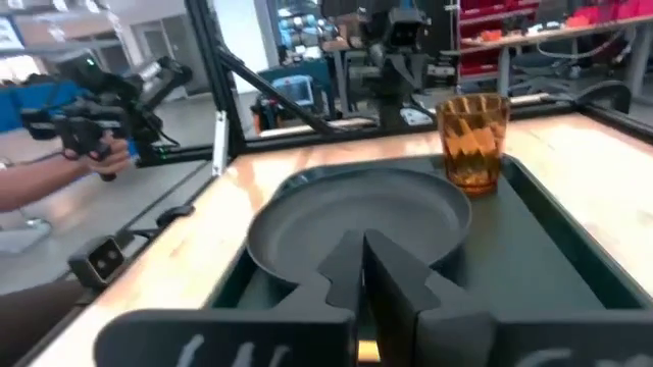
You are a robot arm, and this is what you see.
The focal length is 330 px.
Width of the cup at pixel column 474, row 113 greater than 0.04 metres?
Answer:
yes
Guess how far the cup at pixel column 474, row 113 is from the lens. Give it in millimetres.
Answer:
~384 millimetres
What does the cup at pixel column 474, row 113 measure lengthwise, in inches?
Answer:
~5.4 inches
